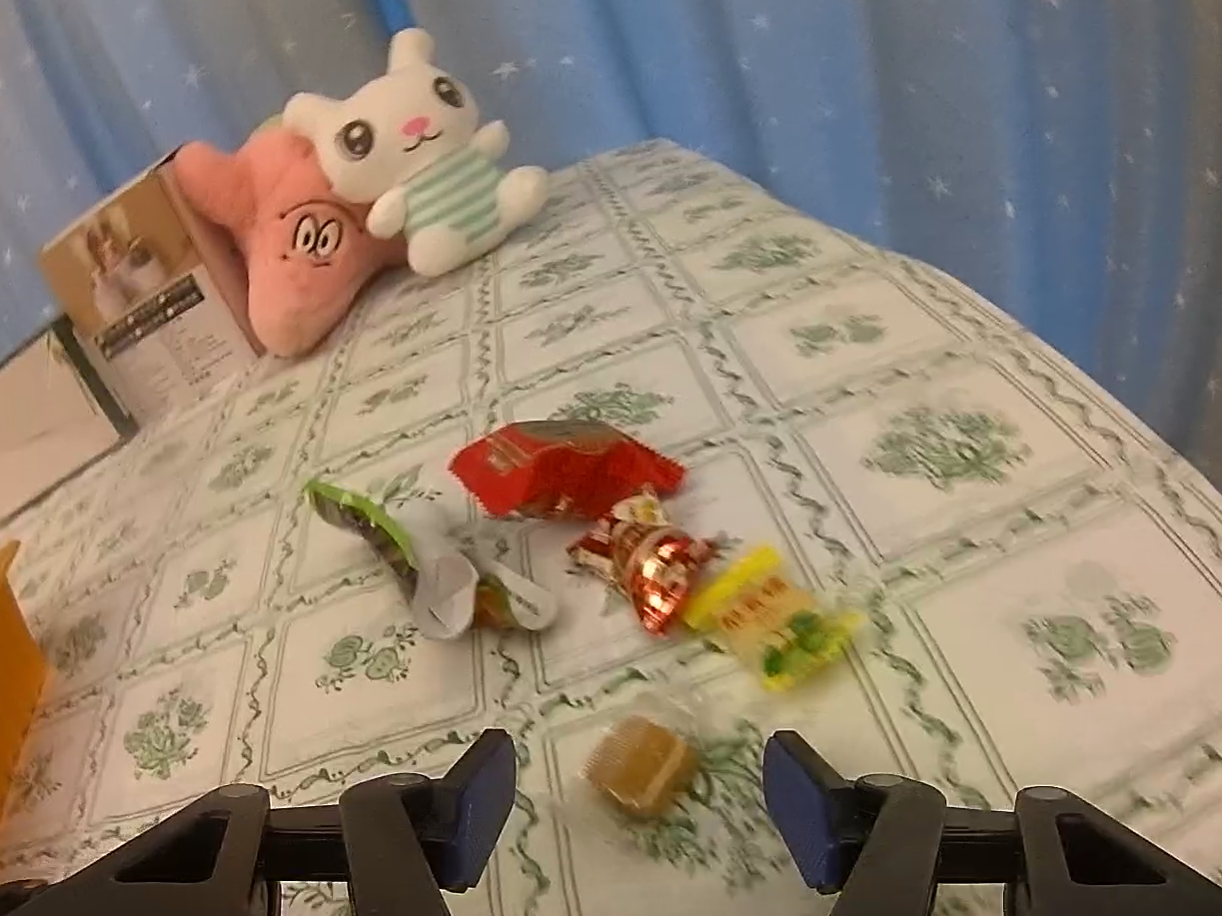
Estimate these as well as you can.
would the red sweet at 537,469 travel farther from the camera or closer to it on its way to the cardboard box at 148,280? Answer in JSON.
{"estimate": "farther"}

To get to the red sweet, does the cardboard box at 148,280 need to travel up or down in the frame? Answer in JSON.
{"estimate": "down"}

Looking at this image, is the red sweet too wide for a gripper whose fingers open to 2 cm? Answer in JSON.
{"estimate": true}

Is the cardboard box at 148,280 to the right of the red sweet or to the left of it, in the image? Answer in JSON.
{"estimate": "left"}

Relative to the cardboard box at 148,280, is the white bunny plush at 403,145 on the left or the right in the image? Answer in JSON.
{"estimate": "right"}

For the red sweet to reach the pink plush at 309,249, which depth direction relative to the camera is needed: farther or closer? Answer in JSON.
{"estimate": "farther"}

